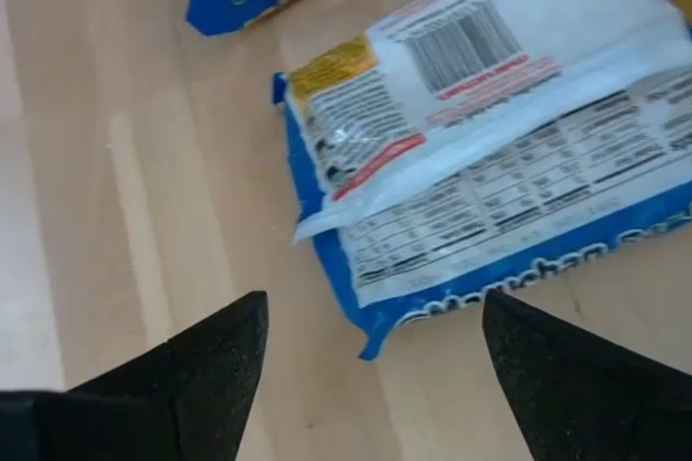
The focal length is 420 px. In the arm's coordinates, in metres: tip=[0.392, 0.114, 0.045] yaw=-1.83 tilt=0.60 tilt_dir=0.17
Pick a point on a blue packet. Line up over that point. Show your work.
Blue packet: pixel (627, 168)
Going straight down, the gripper lands at: (385, 308)
Gap right in the picture ≈ 0.070 m
Gap up in the picture ≈ 0.038 m
Picture right, in the arm's axes = (cos(yaw), sin(yaw)) = (cos(-1.83), sin(-1.83)) = (-0.256, -0.967)
Picture up, in the arm's axes = (-sin(yaw), cos(yaw)) = (0.967, -0.256)
Move = gap right × picture right + gap up × picture up = 0.070 × (-0.256, -0.967) + 0.038 × (0.967, -0.256) = (0.019, -0.077) m
Target = tip + move = (0.392, 0.114) + (0.019, -0.077) = (0.411, 0.037) m
Length of the move = √(0.019² + (-0.077)²) = 0.079 m
Already lined up (within 0.02 m)? 0.079 ≥ 0.02, so no
